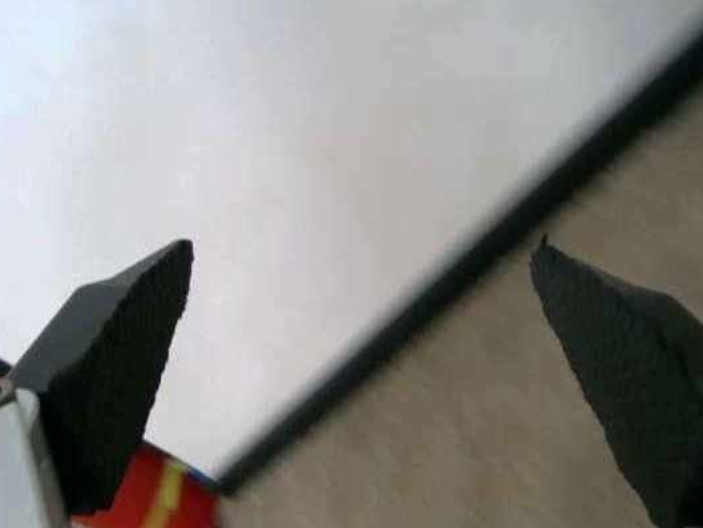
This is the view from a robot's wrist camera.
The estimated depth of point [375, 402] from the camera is 523 mm.
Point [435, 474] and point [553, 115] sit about 278 mm from each other.
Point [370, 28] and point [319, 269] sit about 187 mm from each other.
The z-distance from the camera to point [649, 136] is 419 mm.
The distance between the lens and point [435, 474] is 434 mm.
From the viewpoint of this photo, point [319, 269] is 452 mm away.
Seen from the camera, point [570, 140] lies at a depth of 417 mm.
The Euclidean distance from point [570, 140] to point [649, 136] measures 73 mm.
